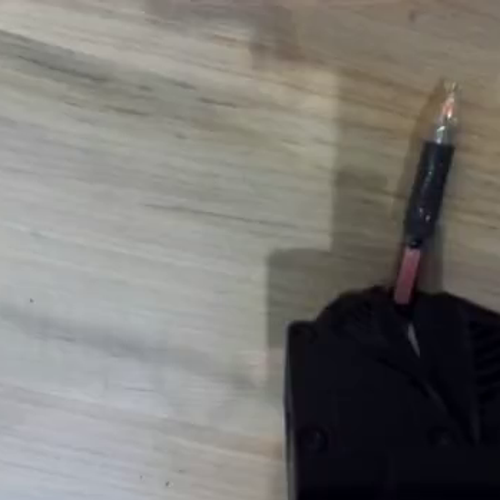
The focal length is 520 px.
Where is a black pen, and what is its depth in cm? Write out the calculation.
Location: (423, 207)
Edge pixels: (400, 305), (453, 83)
Apparent span = √((453 − 400)² + (305 − 83)²) = 228 px
True span ≈ 8.4 cm
Depth = focal length × true span / apparent span = 520 × 8.4 / 228 = 19.2 cm
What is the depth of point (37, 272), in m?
0.20
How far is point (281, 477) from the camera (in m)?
0.24
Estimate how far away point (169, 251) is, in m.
0.20
